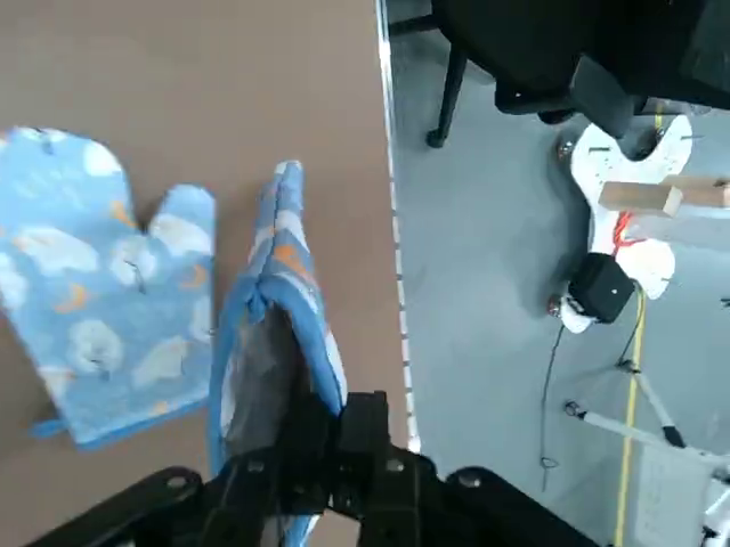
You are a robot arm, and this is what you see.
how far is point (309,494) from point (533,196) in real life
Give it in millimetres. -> approximately 1733 millimetres
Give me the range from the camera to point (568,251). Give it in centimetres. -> approximately 186.5 centimetres
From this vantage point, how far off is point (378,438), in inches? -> approximately 4.6 inches
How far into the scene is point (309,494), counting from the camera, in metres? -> approximately 0.112 metres
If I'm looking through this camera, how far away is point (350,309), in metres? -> approximately 0.501 metres
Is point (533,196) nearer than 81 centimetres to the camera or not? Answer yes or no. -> no
